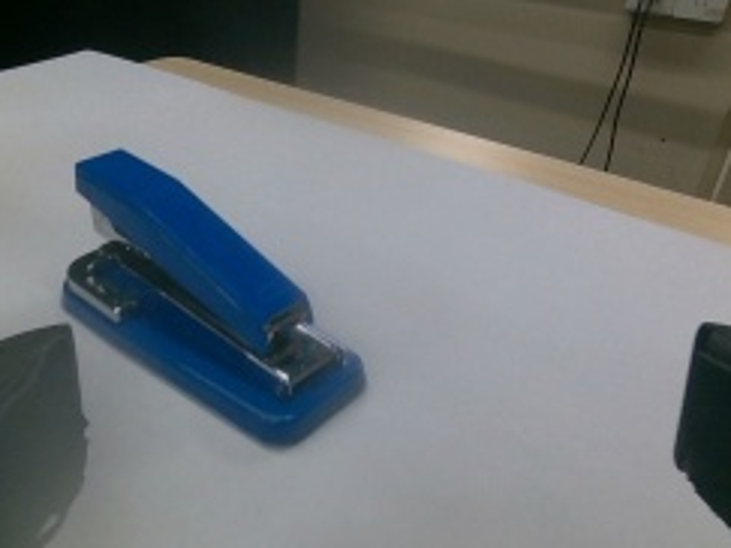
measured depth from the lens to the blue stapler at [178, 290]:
242 millimetres
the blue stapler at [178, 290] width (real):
57 millimetres
